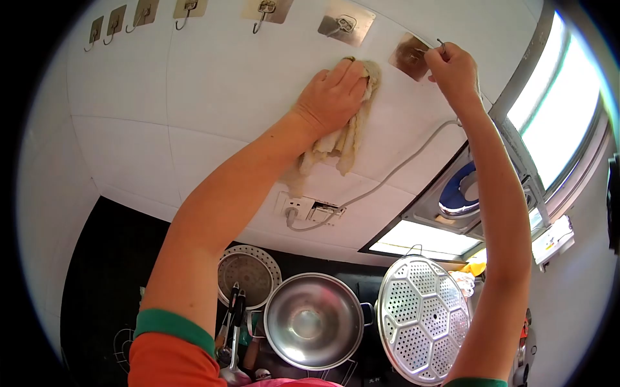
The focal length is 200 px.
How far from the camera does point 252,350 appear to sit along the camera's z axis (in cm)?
41.7

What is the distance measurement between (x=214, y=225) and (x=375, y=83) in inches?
10.96

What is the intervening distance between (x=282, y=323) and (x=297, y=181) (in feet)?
1.389

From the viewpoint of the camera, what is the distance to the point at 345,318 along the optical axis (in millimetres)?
559

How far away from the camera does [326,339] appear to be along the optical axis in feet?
1.696

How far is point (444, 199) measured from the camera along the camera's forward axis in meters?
0.516

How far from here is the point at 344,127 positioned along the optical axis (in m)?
0.305

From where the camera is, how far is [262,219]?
2.023ft

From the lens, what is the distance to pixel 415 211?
500 millimetres

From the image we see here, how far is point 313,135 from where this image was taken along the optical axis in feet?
0.848

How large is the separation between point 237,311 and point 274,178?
1.475 feet

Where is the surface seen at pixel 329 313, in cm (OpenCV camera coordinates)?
(3.2, 35.6, 57.5)

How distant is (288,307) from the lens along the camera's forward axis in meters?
0.551

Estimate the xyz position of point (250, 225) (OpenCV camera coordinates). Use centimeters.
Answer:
(-22.8, 7.0, 62.6)

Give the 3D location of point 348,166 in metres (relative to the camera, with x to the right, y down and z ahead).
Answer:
(0.050, -0.066, 0.340)

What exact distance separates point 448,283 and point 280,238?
677mm
